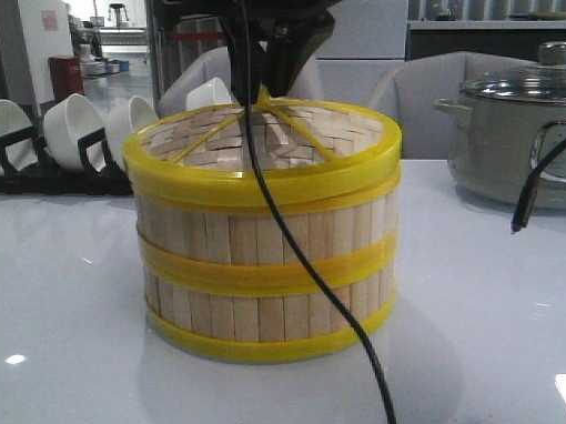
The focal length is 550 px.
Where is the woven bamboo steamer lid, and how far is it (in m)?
(315, 154), 0.373 m
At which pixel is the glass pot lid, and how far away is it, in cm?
(558, 76), 69.8 cm
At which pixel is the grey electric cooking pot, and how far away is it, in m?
(506, 122), 0.659 m
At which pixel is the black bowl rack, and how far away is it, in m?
(28, 168), 0.846 m
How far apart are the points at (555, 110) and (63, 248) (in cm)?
58.0
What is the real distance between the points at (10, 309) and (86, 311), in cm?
6.9
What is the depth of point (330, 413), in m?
0.356
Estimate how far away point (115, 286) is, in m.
0.522
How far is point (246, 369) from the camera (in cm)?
40.0
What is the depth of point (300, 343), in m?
0.396
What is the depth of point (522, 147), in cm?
65.4
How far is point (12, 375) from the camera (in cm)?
39.3
